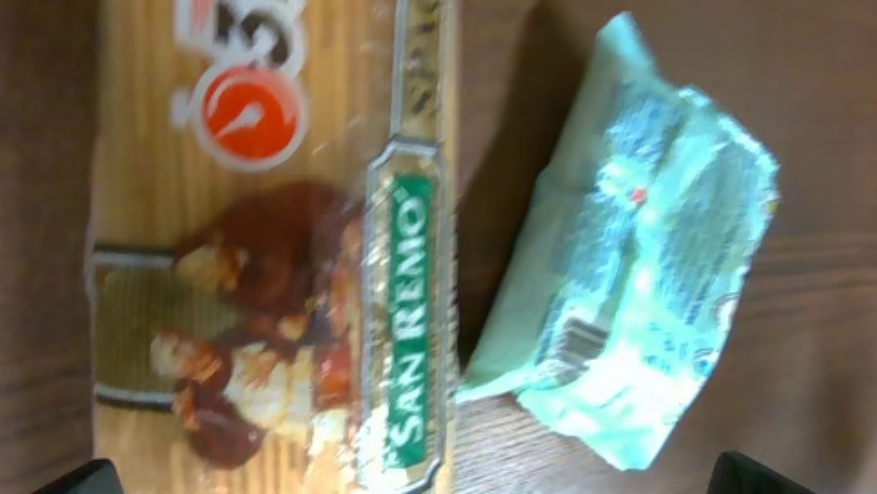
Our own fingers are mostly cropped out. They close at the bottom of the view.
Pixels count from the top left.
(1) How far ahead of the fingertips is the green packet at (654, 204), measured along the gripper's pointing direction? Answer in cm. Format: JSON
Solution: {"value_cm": 10.3}
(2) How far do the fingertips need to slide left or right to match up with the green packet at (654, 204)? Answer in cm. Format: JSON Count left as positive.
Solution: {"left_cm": -7.4}
